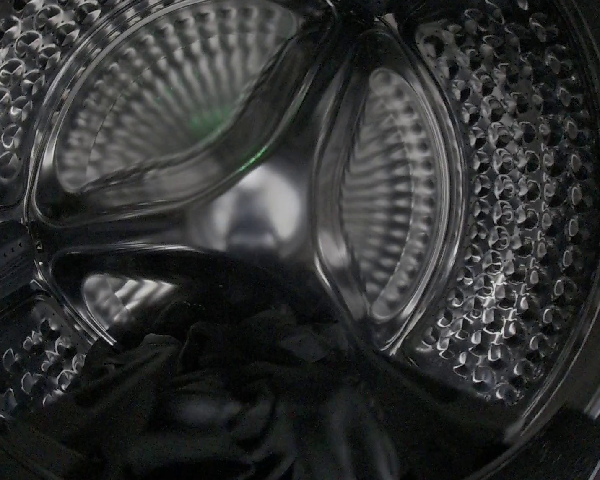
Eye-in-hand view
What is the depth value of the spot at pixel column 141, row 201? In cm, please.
~14.0 cm
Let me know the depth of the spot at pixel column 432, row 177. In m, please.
~0.258 m
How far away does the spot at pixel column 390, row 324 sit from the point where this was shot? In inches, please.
~10.6 in
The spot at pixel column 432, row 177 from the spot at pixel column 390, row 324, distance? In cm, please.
~19.4 cm
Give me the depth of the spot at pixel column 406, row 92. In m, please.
~0.216 m
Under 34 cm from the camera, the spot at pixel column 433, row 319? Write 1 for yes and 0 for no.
1
